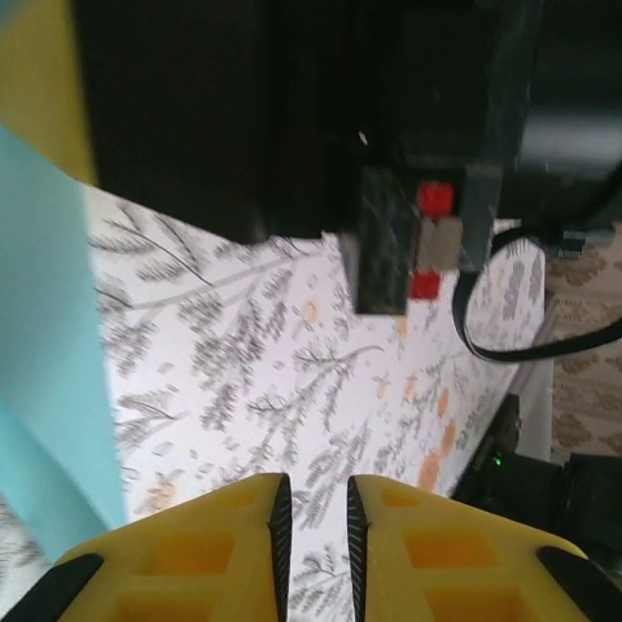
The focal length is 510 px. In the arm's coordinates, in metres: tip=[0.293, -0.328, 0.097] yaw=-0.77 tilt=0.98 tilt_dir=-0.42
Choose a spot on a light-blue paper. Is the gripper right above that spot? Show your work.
Light-blue paper: pixel (8, 298)
Spot straight below the gripper: (82, 411)
Error right in the image ≈ -0.017 m
Error up in the image ≈ 0.034 m
Image right, in the arm's axes = (cos(yaw), sin(yaw)) = (cos(-0.77), sin(-0.77)) = (0.718, -0.696)
Image up, in the arm's axes = (-sin(yaw), cos(yaw)) = (0.696, 0.718)
Move = error right × image right + error up × image up = -0.017 × (0.718, -0.696) + 0.034 × (0.696, 0.718) = (0.011, 0.036) m
Goal = tip + move = (0.293, -0.328) + (0.011, 0.036) = (0.304, -0.292) m
Distance to move = √(0.011² + 0.036²) = 0.038 m
Lined up (within 0.02 m)? 0.038 ≥ 0.02, so no
